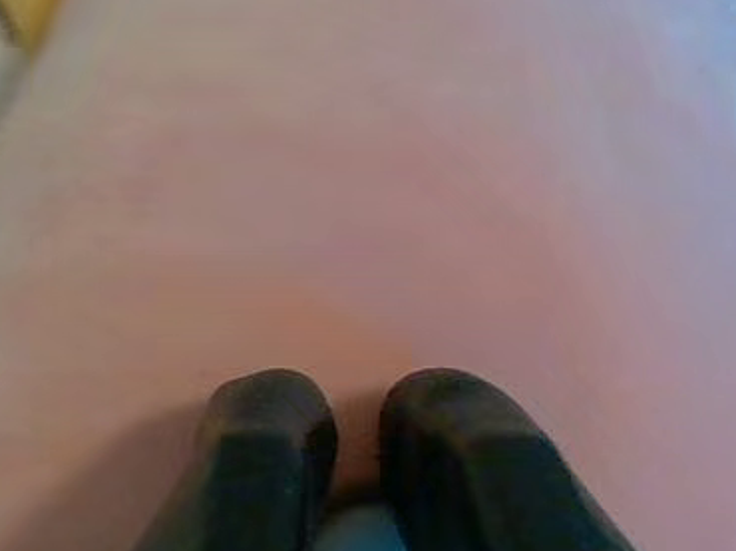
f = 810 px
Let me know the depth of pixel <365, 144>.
The depth is 5.5 inches.
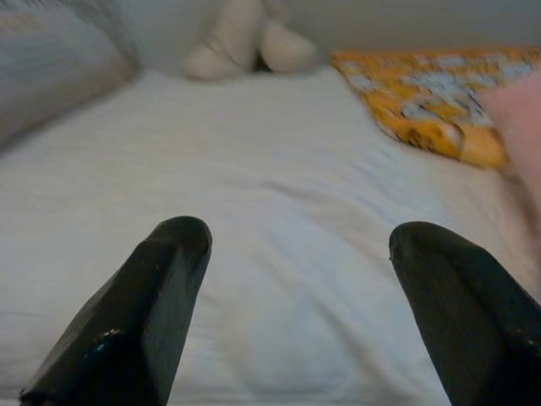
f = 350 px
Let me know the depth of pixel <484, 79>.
The depth is 38.1 inches.
